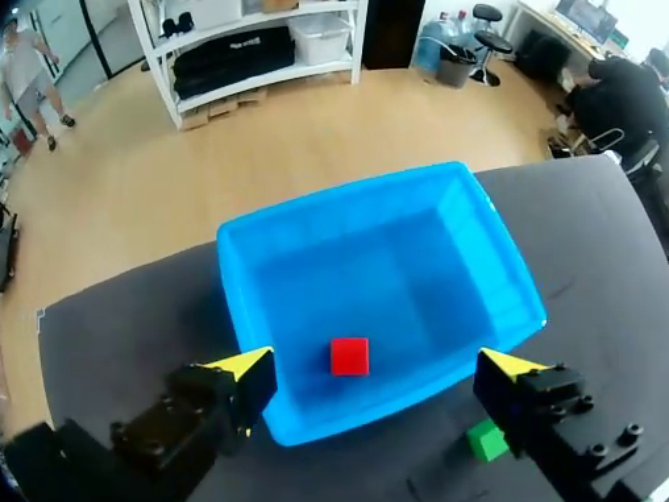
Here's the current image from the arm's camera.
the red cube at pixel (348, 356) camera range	20 cm
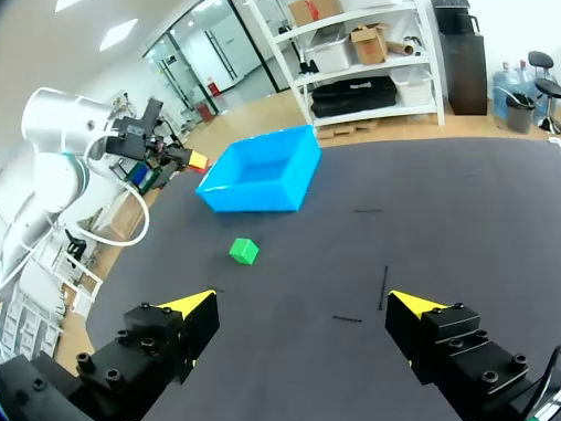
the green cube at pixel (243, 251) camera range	35 cm
